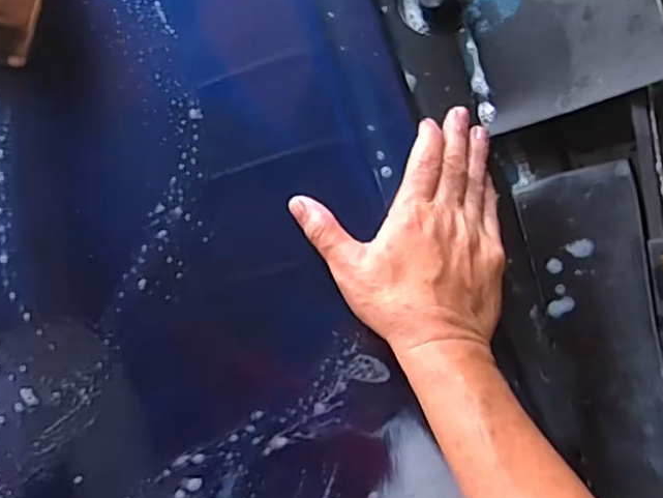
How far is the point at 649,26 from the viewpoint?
1.183ft

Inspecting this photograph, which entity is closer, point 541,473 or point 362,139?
point 541,473

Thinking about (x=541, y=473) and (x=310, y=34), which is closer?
(x=541, y=473)

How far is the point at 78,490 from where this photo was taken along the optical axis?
437 mm

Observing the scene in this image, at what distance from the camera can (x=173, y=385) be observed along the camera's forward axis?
0.43 metres

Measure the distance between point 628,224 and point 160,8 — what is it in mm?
385

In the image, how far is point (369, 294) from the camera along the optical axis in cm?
38.8

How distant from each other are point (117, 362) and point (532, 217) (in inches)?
12.77

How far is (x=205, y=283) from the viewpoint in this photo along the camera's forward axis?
0.43m

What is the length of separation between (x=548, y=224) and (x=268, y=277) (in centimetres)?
21.2

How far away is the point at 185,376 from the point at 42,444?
11.6 cm

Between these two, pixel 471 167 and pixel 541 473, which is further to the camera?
pixel 471 167

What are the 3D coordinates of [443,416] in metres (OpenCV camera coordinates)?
(0.064, 0.095, 0.350)

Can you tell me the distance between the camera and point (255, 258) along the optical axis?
1.423 ft

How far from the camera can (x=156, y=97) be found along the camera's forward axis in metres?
0.44

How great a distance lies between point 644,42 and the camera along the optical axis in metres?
0.36

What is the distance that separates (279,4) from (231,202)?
15.7cm

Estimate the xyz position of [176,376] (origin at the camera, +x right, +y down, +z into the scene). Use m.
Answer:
(-0.112, 0.089, 0.432)

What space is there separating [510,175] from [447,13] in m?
0.14

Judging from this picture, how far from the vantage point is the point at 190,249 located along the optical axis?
17.05 inches

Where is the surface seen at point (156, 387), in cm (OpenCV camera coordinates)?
(-12.6, 9.7, 43.2)
